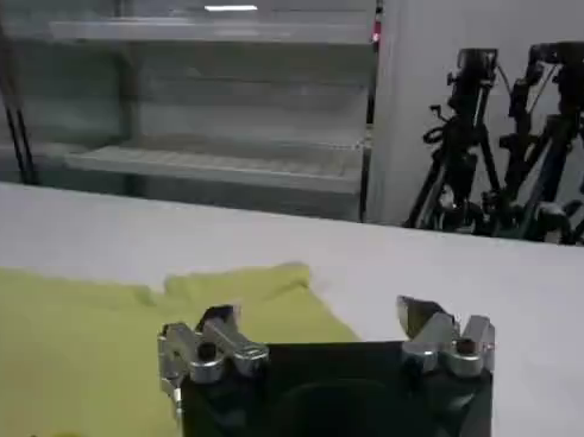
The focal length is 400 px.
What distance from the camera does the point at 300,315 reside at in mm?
368

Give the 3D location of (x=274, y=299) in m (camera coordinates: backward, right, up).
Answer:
(-0.390, -0.017, -0.080)

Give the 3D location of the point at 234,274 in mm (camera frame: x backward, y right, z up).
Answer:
(-421, -60, -60)

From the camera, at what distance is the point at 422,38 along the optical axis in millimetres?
1330

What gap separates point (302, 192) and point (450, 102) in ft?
1.930

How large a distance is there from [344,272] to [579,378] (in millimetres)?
235

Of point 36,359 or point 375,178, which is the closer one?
point 36,359

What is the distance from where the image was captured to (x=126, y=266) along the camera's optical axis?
1.489ft

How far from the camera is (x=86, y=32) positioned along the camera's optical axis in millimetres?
1086

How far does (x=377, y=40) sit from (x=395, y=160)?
69.5 cm

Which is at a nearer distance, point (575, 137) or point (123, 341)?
point (123, 341)

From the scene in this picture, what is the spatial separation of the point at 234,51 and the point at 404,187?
771mm

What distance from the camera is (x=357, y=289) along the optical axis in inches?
16.31

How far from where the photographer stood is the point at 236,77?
1.373 m

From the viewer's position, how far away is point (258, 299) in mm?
392

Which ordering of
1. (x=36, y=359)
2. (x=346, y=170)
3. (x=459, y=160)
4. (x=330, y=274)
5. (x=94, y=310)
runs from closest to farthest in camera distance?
(x=36, y=359), (x=94, y=310), (x=330, y=274), (x=459, y=160), (x=346, y=170)

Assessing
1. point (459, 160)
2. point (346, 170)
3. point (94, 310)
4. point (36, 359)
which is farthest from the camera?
point (346, 170)

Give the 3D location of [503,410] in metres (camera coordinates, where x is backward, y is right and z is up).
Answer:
(-0.272, 0.153, -0.139)

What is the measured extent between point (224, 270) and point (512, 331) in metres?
0.301

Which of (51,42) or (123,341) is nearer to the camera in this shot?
(123,341)

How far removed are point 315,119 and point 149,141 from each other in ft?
1.947

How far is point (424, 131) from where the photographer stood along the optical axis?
139.9cm

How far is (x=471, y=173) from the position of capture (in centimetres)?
94.9
